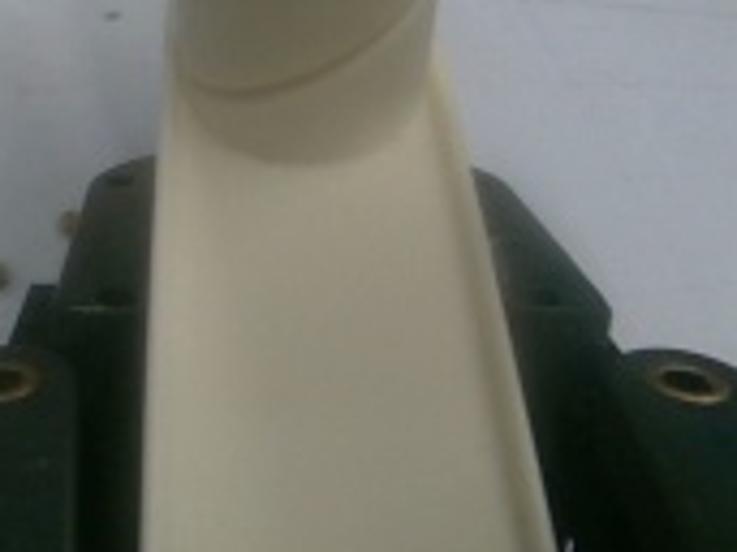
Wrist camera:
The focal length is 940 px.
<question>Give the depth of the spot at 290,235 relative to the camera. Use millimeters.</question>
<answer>87 mm</answer>
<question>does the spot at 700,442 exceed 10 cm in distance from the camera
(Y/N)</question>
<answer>N</answer>
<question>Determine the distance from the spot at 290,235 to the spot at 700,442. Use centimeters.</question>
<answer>3.7 cm</answer>
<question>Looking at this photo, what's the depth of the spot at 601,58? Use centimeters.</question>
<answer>26.2 cm</answer>
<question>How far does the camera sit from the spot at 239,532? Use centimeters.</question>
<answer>6.8 cm</answer>
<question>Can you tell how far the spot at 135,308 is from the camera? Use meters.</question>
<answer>0.082 m</answer>
